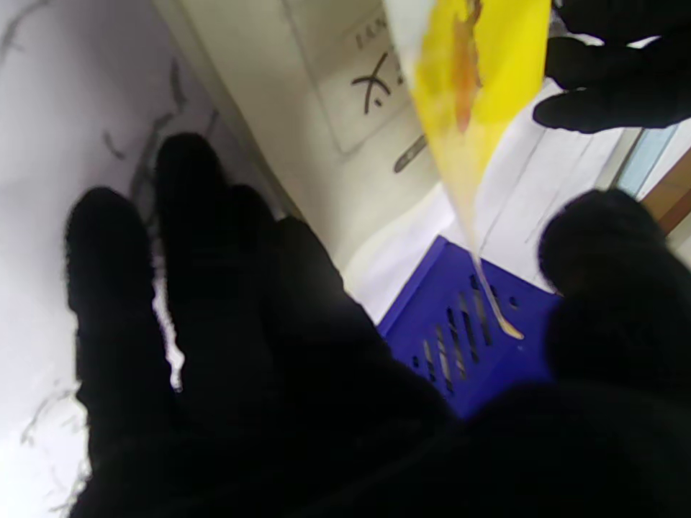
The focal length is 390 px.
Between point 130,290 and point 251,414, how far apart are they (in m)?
0.043

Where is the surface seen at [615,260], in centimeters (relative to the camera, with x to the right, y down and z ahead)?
(5.0, 0.0, 8.1)

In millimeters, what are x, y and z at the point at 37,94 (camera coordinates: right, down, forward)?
(-66, -36, 77)

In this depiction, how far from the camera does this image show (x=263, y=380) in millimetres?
80

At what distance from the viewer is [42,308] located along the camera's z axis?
0.095 metres

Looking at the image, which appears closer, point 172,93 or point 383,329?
point 172,93

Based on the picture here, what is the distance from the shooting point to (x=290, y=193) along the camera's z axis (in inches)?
5.55

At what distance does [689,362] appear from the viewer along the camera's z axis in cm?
6.5

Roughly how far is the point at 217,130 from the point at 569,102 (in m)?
0.180

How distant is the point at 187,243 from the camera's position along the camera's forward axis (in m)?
0.091

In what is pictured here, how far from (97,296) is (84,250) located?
0.46 inches

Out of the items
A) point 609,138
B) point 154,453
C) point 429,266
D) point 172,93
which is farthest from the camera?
point 609,138

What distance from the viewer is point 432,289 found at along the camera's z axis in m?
0.238

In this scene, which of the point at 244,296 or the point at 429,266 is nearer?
the point at 244,296

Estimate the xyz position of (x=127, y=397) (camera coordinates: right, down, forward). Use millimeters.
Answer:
(-47, 30, 79)

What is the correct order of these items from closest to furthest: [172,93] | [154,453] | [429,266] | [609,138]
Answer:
[154,453], [172,93], [429,266], [609,138]

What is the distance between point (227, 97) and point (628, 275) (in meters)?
0.102

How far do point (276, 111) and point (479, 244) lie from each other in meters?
0.221

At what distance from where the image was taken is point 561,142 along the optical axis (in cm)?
33.6

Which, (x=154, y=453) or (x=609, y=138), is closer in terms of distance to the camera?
(x=154, y=453)

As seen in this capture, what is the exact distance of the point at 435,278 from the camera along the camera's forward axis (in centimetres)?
23.8

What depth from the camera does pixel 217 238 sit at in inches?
3.67

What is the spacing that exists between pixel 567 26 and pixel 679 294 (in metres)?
0.183
